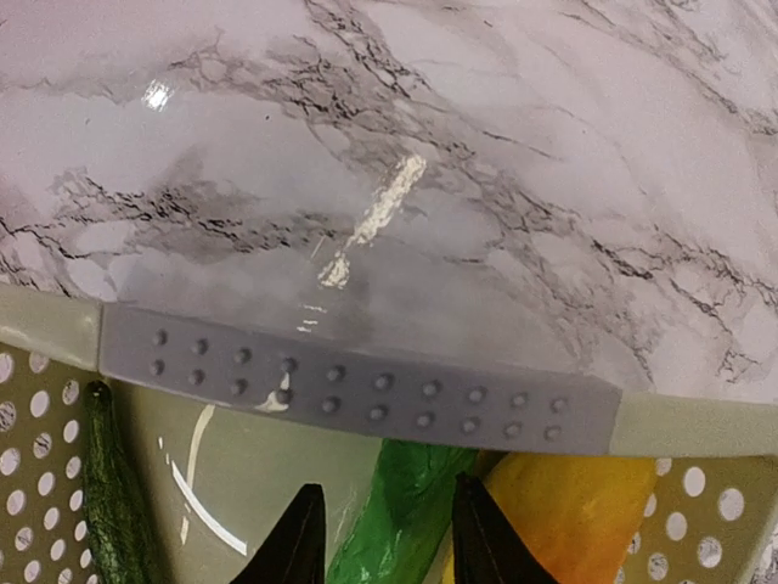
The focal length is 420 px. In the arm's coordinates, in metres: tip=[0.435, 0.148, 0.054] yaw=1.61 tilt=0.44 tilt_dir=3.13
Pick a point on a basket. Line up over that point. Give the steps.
Basket: pixel (709, 522)
Spot straight below the gripper: (380, 450)
Offset right in the image ≈ 0.086 m
Offset up in the image ≈ -0.012 m
Image right, in the arm's axes = (cos(yaw), sin(yaw)) = (cos(1.61), sin(1.61)) = (-0.039, 0.999)
Image up, in the arm's axes = (-sin(yaw), cos(yaw)) = (-0.999, -0.039)
Move = offset right * image right + offset up * image up = 0.086 * (-0.039, 0.999) + (-0.012) * (-0.999, -0.039) = (0.009, 0.086) m
Target = tip + move = (0.435, 0.148) + (0.009, 0.086) = (0.444, 0.234) m
Distance to move = sqrt(0.009^2 + 0.086^2) = 0.086 m
Lined up already (within 0.02 m)? 0.086 >= 0.02, so no
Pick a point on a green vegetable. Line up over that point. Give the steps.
Green vegetable: pixel (123, 544)
Spot straight below the gripper: (380, 450)
Offset right in the image ≈ -0.096 m
Offset up in the image ≈ -0.041 m
Image right, in the arm's axes = (cos(yaw), sin(yaw)) = (cos(1.61), sin(1.61)) = (-0.039, 0.999)
Image up, in the arm's axes = (-sin(yaw), cos(yaw)) = (-0.999, -0.039)
Move = offset right * image right + offset up * image up = -0.096 * (-0.039, 0.999) + (-0.041) * (-0.999, -0.039) = (0.045, -0.094) m
Target = tip + move = (0.435, 0.148) + (0.045, -0.094) = (0.480, 0.054) m
Distance to move = sqrt(0.045^2 + (-0.094)^2) = 0.104 m
Lined up already (within 0.02 m)? 0.104 >= 0.02, so no
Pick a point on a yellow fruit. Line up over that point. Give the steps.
Yellow fruit: pixel (574, 507)
Spot straight below the gripper: (380, 450)
Offset right in the image ≈ 0.052 m
Offset up in the image ≈ -0.009 m
Image right, in the arm's axes = (cos(yaw), sin(yaw)) = (cos(1.61), sin(1.61)) = (-0.039, 0.999)
Image up, in the arm's axes = (-sin(yaw), cos(yaw)) = (-0.999, -0.039)
Move = offset right * image right + offset up * image up = 0.052 * (-0.039, 0.999) + (-0.009) * (-0.999, -0.039) = (0.007, 0.052) m
Target = tip + move = (0.435, 0.148) + (0.007, 0.052) = (0.442, 0.200) m
Distance to move = sqrt(0.007^2 + 0.052^2) = 0.052 m
Lined up already (within 0.02 m)? 0.052 >= 0.02, so no
